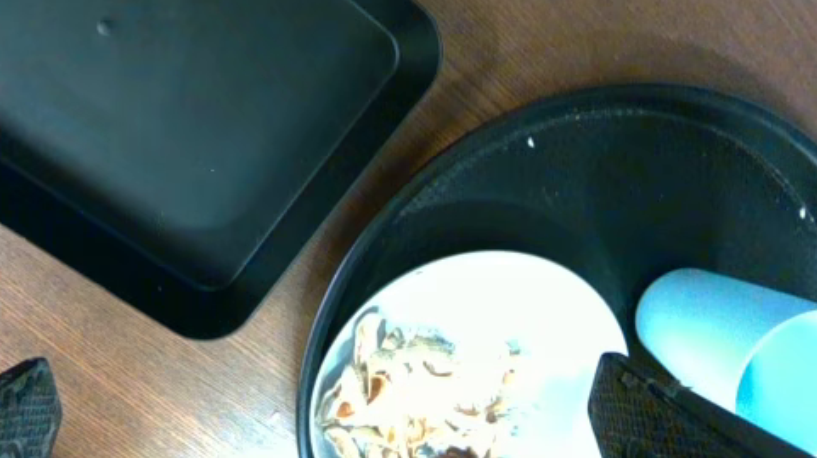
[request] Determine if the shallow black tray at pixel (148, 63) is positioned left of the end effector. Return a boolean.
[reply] True
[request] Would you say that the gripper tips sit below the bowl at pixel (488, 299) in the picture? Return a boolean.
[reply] True.
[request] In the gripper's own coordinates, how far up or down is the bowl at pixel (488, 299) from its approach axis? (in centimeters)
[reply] Down: 12.0 centimeters.
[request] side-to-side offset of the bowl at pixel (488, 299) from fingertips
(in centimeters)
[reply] Right: 8.9 centimeters.
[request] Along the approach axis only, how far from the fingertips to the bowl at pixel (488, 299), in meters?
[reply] Around 0.183 meters.
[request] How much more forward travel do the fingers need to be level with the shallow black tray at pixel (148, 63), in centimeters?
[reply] Around 20.0 centimeters.
